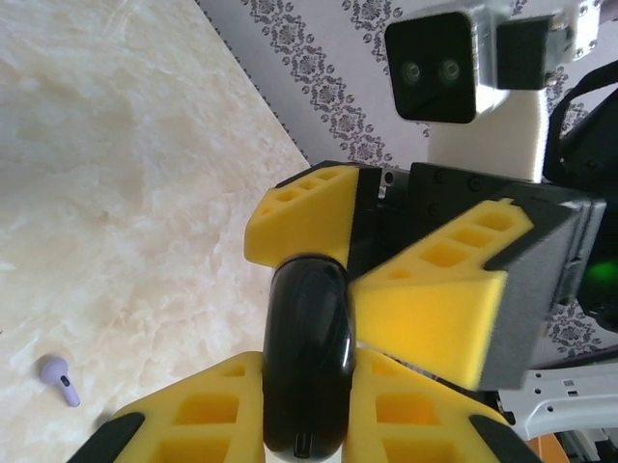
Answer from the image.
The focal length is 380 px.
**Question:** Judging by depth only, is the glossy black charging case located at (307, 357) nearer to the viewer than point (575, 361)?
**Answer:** yes

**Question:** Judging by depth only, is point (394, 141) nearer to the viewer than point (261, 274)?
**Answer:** no

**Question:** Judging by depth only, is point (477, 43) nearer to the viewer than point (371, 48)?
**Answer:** yes

